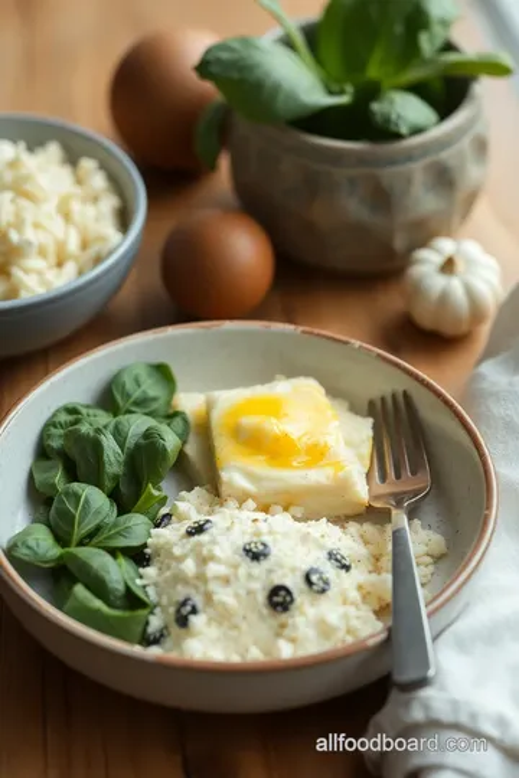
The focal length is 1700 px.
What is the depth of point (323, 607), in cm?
66.6
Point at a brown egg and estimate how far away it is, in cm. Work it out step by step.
Position in the image: (162, 97)
Endpoints: (154, 166), (170, 30)
Size in pixels = sqrt((170 - 154)^2 + (166 - 30)^2) = 137 px
True size ≈ 7.6 cm
Depth = focal length * true size / size in pixels = 1700 * 7.6 / 137 = 94.3 cm
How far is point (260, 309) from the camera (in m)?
0.89
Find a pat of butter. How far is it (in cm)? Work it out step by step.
Position in the image: (289, 448)
Endpoints: (208, 409), (366, 487)
Size in pixels = sqrt((366 - 208)^2 + (487 - 409)^2) = 176 px
True size ≈ 7.7 cm
Depth = focal length * true size / size in pixels = 1700 * 7.7 / 176 = 74.4 cm
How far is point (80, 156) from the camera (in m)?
0.90
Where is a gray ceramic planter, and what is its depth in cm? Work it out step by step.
Position in the image: (361, 189)
Endpoints: (240, 198), (485, 175)
Size in pixels = sqrt((485 - 240)^2 + (198 - 175)^2) = 246 px
True size ≈ 12.6 cm
Depth = focal length * true size / size in pixels = 1700 * 12.6 / 246 = 87.1 cm
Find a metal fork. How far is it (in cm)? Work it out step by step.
Position in the image: (400, 496)
Endpoints: (394, 392), (414, 686)
Size in pixels = sqrt((414 - 394)^2 + (686 - 392)^2) = 295 px
True size ≈ 13.0 cm
Depth = focal length * true size / size in pixels = 1700 * 13.0 / 295 = 74.9 cm
